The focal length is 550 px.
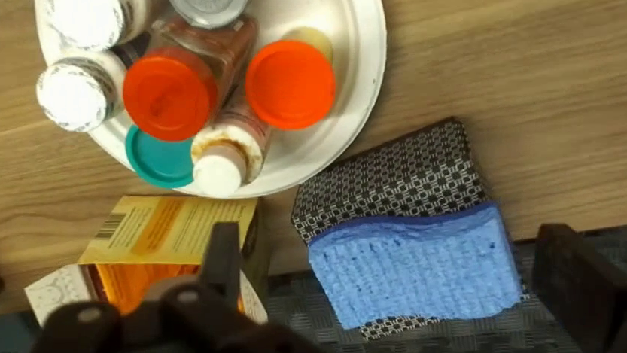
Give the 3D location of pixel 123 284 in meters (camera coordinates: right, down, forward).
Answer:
(-0.137, 0.078, 0.392)

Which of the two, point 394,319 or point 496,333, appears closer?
point 394,319

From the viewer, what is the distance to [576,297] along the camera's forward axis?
0.141 m

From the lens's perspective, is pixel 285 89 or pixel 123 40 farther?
pixel 285 89

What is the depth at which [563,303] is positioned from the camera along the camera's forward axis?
14.8 cm

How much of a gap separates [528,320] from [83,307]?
49.83 inches

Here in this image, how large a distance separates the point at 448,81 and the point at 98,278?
10.50 inches

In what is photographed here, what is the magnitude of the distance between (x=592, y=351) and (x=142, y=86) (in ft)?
0.674

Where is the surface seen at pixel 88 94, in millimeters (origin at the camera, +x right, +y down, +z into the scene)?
(-120, -44, 287)

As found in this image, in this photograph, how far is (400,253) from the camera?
32.1cm

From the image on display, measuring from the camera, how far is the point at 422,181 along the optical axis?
1.047 ft

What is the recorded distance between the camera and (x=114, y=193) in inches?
16.75

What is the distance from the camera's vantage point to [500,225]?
30.4 centimetres

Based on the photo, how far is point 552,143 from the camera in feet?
1.195

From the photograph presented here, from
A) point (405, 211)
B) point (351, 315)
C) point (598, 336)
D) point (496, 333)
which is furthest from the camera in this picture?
point (496, 333)

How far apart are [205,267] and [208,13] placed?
18.5cm

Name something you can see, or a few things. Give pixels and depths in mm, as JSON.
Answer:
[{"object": "block", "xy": [394, 179], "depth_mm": 324}]

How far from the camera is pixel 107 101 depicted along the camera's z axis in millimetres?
291
